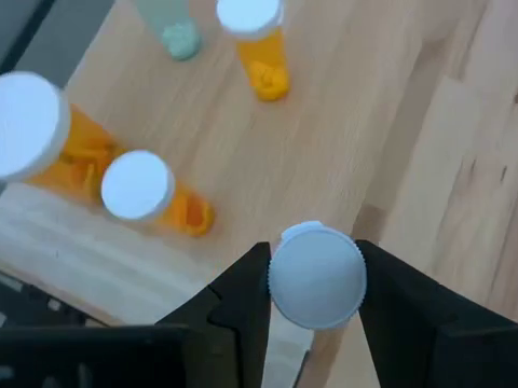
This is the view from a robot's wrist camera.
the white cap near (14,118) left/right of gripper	left
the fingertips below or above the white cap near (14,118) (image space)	below
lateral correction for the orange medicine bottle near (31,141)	10.5 cm to the left
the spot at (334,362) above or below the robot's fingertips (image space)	below
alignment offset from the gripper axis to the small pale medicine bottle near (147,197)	5.8 cm to the left and 1.2 cm up
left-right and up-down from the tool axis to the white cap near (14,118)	11.5 cm to the left and 3.8 cm up
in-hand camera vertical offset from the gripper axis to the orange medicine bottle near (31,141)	3.0 cm up
